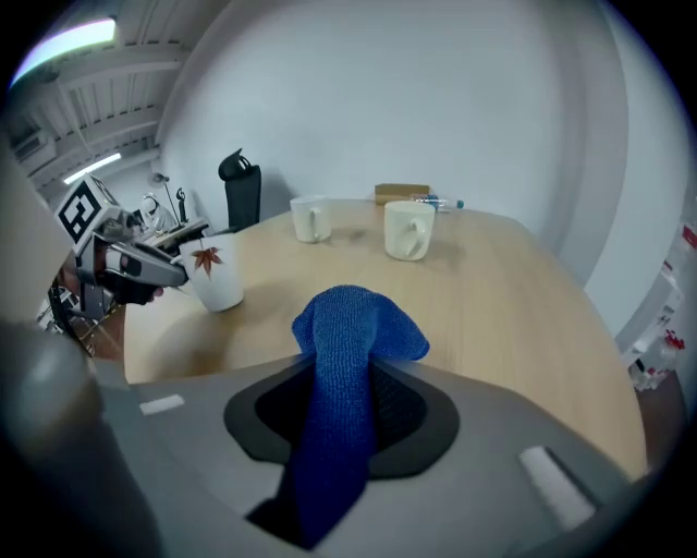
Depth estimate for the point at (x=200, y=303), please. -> 225 mm
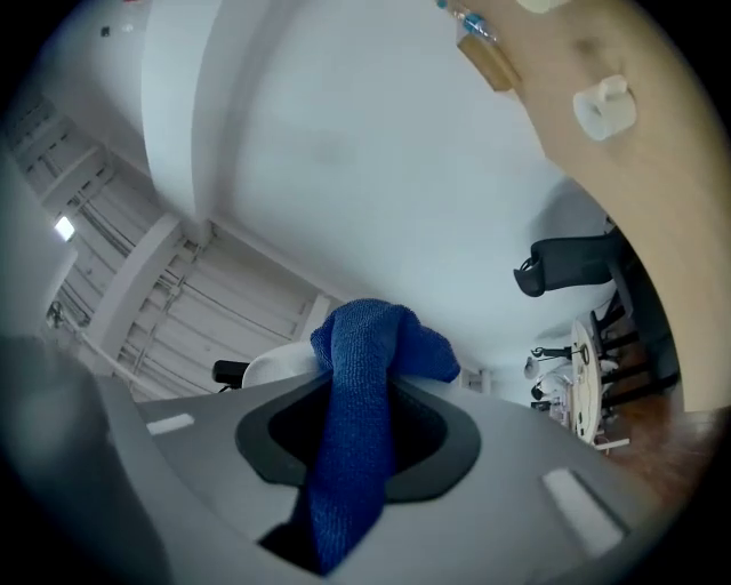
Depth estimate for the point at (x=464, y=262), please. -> 1095 mm
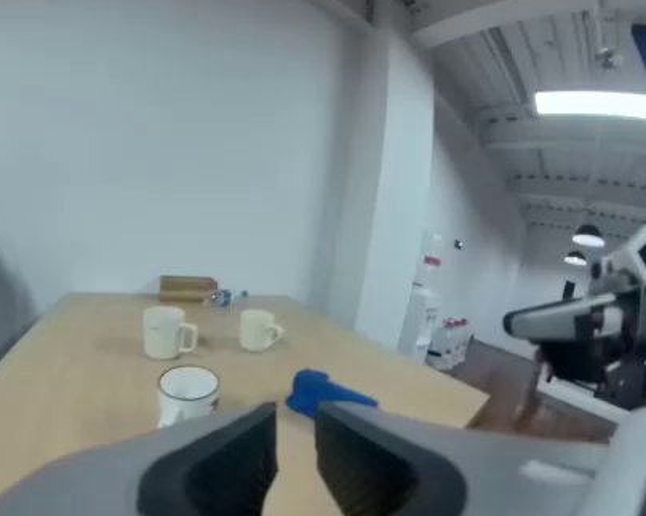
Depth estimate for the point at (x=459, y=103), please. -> 2223 mm
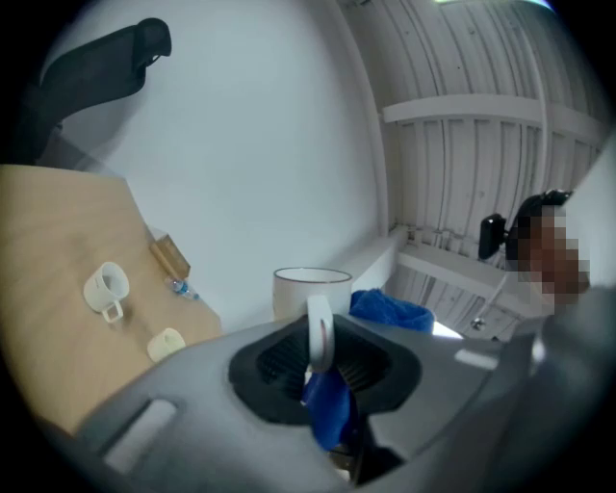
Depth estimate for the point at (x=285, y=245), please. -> 1004 mm
